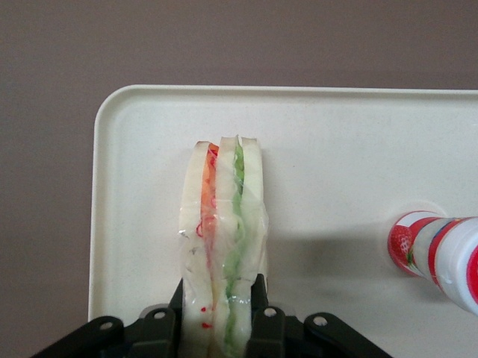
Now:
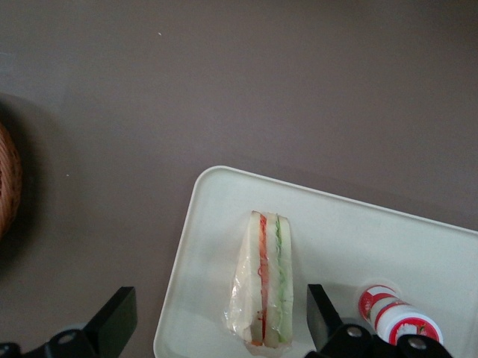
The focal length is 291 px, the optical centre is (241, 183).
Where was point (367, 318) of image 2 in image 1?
[409, 262]
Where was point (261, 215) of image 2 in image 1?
[211, 143]
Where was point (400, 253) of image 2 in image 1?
[432, 155]
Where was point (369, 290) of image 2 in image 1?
[400, 222]
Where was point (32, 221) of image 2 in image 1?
out of view
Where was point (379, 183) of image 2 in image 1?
[377, 59]
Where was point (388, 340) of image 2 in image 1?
[468, 284]
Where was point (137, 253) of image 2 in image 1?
[31, 250]
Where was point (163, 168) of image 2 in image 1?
[46, 110]
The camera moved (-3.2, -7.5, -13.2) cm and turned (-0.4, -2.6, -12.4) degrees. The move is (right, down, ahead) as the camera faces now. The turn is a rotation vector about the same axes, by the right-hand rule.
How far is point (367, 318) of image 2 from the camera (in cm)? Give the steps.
Same point in image 1: (409, 262)
Lens distortion: small
With the camera's turn undone = (409, 262) rotated by (0.4, 2.6, 12.4) degrees = (405, 298)
Shift in x = 405 - 367 = 38 px
Pixels from centre = 405 - 241 = 164 px
Depth = (focal length * move right - pixels from centre * move ahead) / shift = (291 * (-3.2) - 164 * (-13.2)) / 38 = (-931.2 - (-2164.8)) / 38 = 1233.6 / 38 = 32.5 cm
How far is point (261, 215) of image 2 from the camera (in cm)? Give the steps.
Same point in image 1: (211, 143)
Lens distortion: small
With the camera's turn undone = (211, 143) rotated by (0.4, 2.6, 12.4) degrees = (234, 137)
Shift in y = 137 - 215 = -78 px
Pixels from centre = 137 - 183 = -46 px
Depth = (focal length * move down - pixels from centre * move ahead) / shift = (291 * (-7.5) - (-46) * (-13.2)) / (-78) = (-2182.5 - 607.2) / (-78) = -2789.7 / (-78) = 35.8 cm
